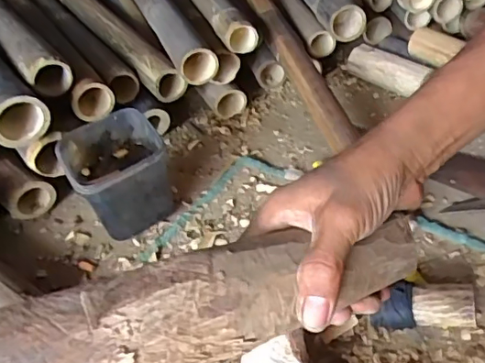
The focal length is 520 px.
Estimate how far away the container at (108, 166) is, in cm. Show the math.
Endpoints: (93, 122), (147, 229)
Real size ~ 15.8 cm
Apparent size = sqrt((147 - 93)**2 + (229 - 122)**2) = 120 px
Distance from the camera = focal length * real size / apparent size = 520 * 15.8 / 120 = 68.5 cm
